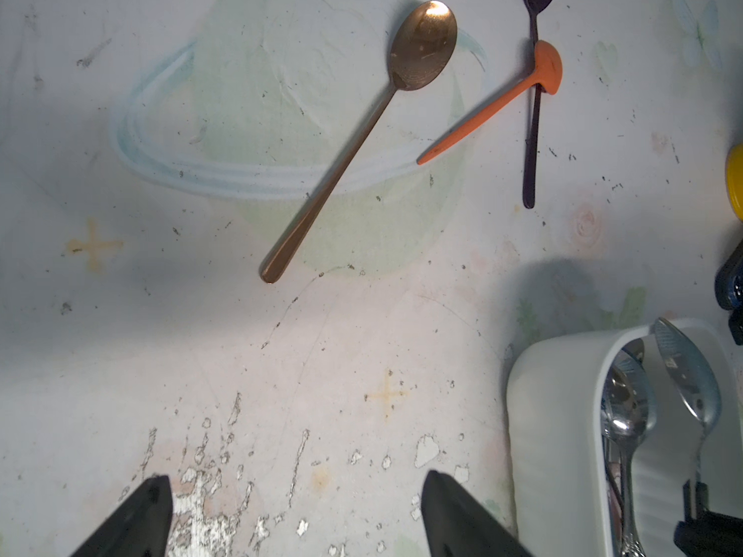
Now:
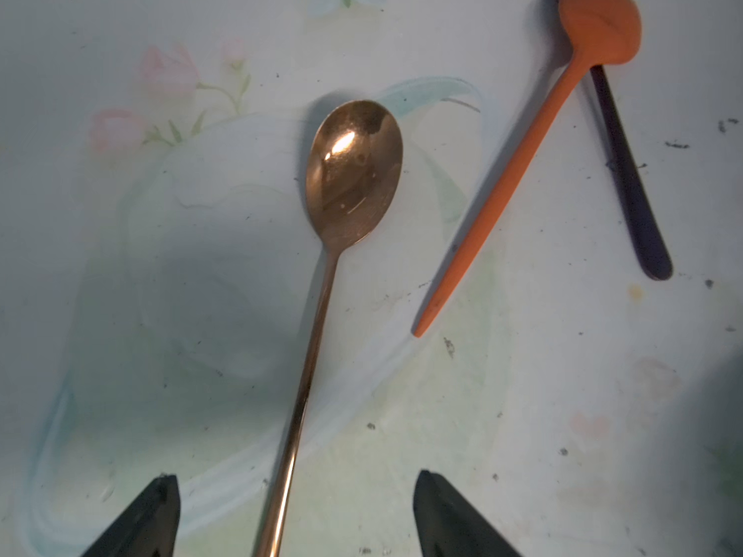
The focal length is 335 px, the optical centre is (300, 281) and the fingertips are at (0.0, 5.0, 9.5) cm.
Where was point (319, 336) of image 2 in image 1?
[370, 130]
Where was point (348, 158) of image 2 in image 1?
[437, 23]
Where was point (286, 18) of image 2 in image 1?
out of view
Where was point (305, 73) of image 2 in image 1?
out of view
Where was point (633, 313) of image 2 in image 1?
[512, 217]
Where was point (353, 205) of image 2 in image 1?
[427, 53]
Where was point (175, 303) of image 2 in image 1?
[289, 49]
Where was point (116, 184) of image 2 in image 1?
out of view
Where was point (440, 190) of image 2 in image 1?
[454, 96]
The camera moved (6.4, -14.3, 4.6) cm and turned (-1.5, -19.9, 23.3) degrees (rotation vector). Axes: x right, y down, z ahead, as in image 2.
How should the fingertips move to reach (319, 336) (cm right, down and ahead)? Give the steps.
In image 1: (370, 130)
Lens distortion: small
Without the rotation = (370, 130) rotated by (1.5, 19.9, -23.3) degrees = (424, 60)
Parallax in y = 60 - 336 = -276 px
Pixels from centre = 60 - 281 = -221 px
Depth = (focal length * move down - pixels from centre * move ahead) / parallax = (335 * (-14.3) - (-221) * 4.6) / (-276) = (-4790.5 - (-1016.6)) / (-276) = -3773.9 / (-276) = 13.7 cm
Right of the camera ≈ 0.8 cm
Down from the camera ≈ 2.1 cm
From the fingertips = (right, down, depth) - fingertips = (0.8, 2.1, 13.7) - (0.0, 5.0, 9.5) = (0.8, -2.9, 4.2) cm
If I closed now, would that point be between the fingertips? no
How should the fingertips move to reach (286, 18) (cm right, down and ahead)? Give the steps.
In image 1: out of view, so can't triangulate
Depth ≈ 16.0 cm
Right of the camera ≈ -0.7 cm
Down from the camera ≈ -11.8 cm
From the fingertips = (right, down, depth) - fingertips = (-0.7, -11.8, 16.0) - (0.0, 5.0, 9.5) = (-0.7, -16.8, 6.5) cm
If I closed now, would that point be between the fingertips? no
